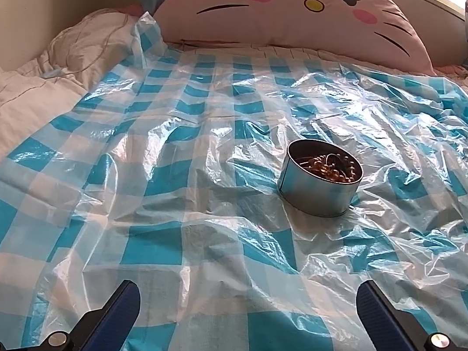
Query: Hey, how wide's the round metal tin in centimeters? No need to be exact.
Result: That'd be about 9 cm.
Query: Of the round metal tin and the crinkled blue-and-white checked plastic sheet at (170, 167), which has the smaller depth?
Result: The closer one is the round metal tin.
